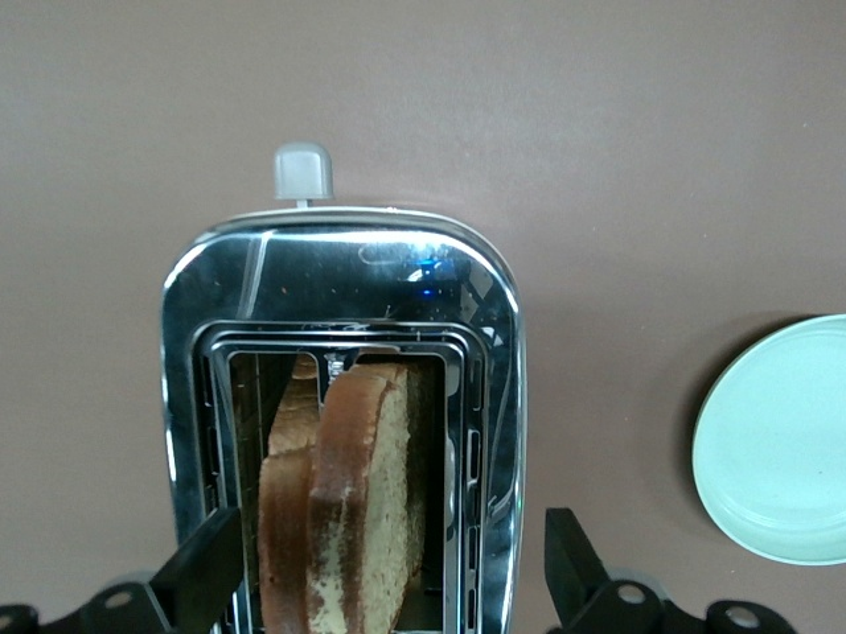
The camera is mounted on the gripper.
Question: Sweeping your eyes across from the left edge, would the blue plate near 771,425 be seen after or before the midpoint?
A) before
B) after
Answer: B

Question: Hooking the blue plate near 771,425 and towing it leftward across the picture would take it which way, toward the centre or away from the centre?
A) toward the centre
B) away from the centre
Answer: A

